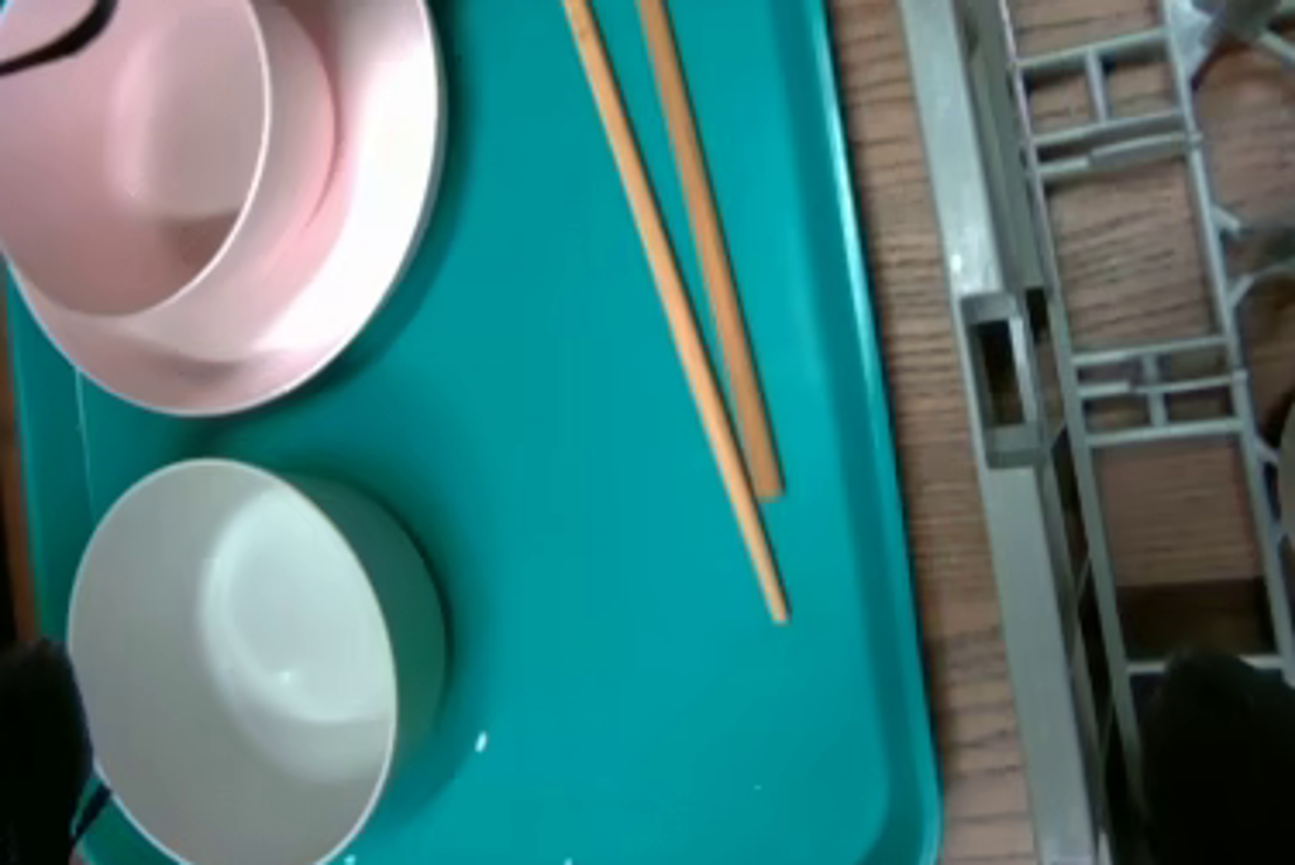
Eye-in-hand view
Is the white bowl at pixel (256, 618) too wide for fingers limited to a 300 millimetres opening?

Nope

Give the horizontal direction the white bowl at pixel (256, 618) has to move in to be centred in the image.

Right

